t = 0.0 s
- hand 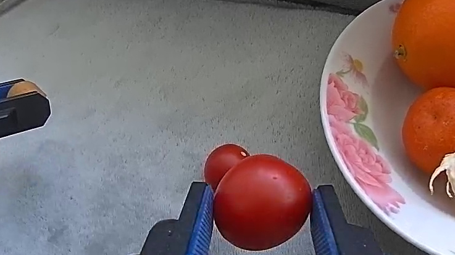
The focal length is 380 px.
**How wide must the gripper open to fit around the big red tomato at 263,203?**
The physical width of the big red tomato at 263,203 comes out to 3.0 centimetres.

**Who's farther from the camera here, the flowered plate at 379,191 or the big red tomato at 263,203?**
Checking the flowered plate at 379,191 against the big red tomato at 263,203, the farther from the camera turns out to be the flowered plate.

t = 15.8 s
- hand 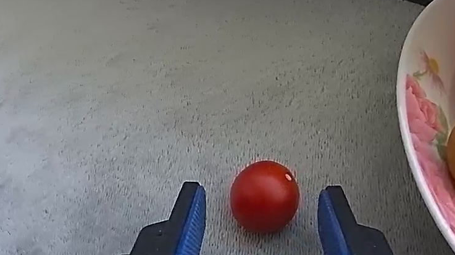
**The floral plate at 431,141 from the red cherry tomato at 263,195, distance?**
distance from the floral plate at 431,141 to the red cherry tomato at 263,195 is roughly 6.0 centimetres

